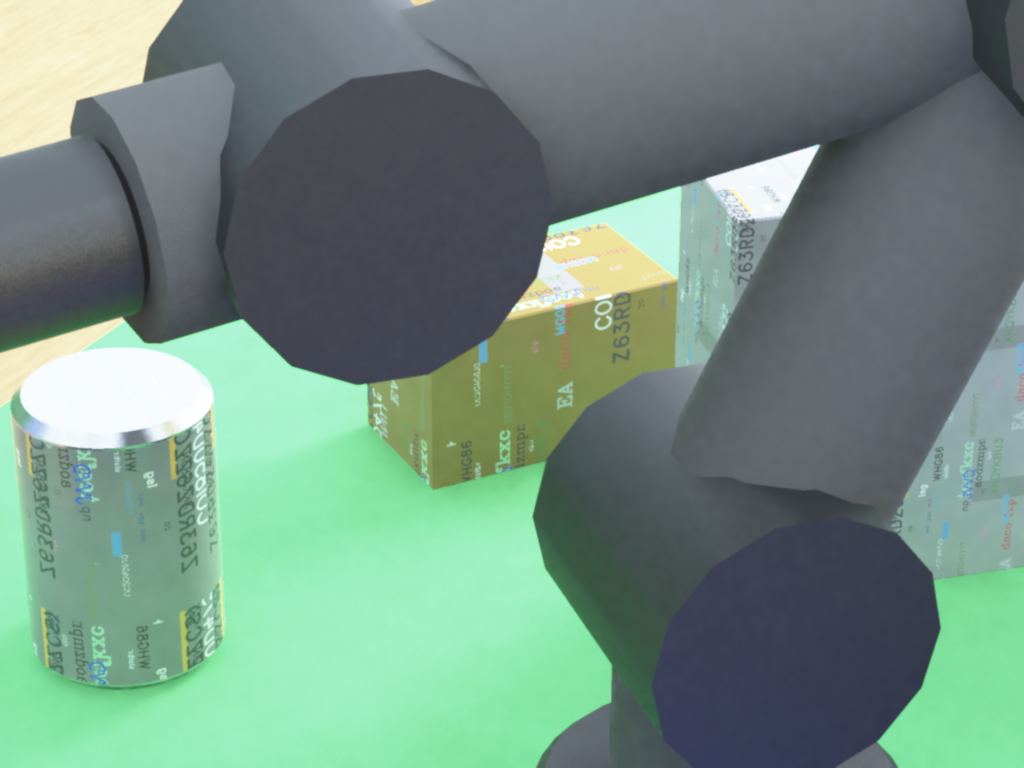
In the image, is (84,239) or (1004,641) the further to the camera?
(1004,641)

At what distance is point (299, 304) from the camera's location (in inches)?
32.24

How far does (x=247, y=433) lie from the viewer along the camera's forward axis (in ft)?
4.131

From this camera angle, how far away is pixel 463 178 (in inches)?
32.23

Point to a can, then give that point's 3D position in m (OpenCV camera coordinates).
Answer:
(119, 517), at (-0.141, 0.048, 1.046)

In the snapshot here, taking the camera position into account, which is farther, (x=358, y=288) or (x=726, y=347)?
(x=726, y=347)

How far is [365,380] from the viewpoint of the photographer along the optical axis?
838 mm

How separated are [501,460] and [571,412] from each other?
0.037 m

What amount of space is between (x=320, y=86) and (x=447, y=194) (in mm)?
50

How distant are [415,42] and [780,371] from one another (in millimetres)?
156

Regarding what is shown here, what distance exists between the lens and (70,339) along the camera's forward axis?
3257mm

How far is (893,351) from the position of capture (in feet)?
2.865

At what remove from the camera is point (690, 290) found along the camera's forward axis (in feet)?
3.677

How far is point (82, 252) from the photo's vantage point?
805 mm

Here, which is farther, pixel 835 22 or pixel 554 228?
pixel 554 228

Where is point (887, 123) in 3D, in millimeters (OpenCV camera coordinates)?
(112, -77, 862)

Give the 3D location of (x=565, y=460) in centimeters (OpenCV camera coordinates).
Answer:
(1.7, 2.5, 94.7)

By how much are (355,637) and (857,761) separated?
0.223 meters
